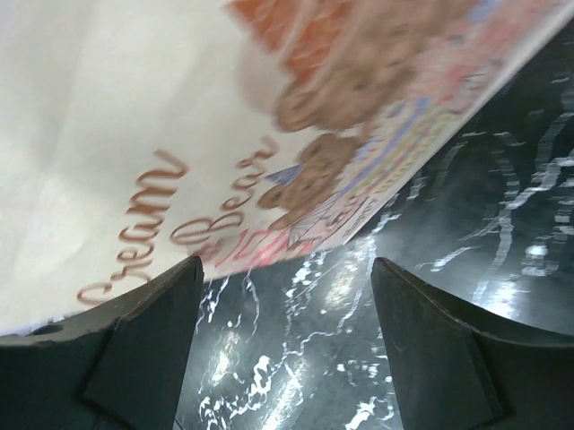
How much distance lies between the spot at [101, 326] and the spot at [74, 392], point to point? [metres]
about 0.017 m
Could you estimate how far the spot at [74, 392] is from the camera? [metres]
about 0.062 m
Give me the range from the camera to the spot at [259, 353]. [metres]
about 0.354 m
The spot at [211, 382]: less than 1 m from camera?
yes
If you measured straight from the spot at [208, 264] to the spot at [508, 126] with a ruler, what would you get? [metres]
about 0.189 m
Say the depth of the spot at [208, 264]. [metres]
about 0.175 m
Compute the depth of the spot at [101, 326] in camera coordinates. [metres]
about 0.077 m
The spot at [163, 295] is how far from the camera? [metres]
about 0.103 m
